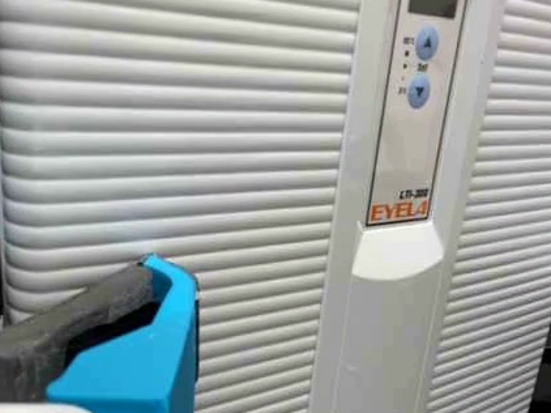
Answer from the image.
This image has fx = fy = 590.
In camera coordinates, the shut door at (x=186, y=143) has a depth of 7.3 inches.
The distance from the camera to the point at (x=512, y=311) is 13.1 inches.
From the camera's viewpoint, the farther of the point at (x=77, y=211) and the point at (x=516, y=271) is the point at (x=516, y=271).
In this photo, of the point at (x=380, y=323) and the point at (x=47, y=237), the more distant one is the point at (x=380, y=323).
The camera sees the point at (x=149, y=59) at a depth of 6.8 inches.
